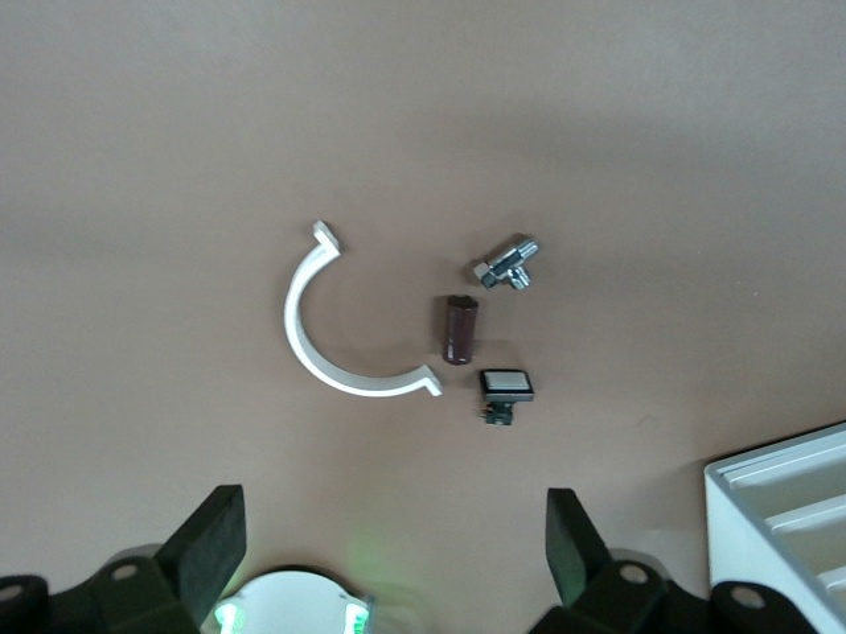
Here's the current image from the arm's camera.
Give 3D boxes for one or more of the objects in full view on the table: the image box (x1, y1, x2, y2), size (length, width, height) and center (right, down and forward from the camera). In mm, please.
white curved plastic part: [284, 221, 443, 398], [196, 98, 17], [-71, 16, 481] mm
metal pipe fitting: [473, 238, 539, 289], [58, 39, 18], [79, -44, 464] mm
dark brown cylinder: [443, 295, 479, 366], [63, 27, 24], [34, 11, 485] mm

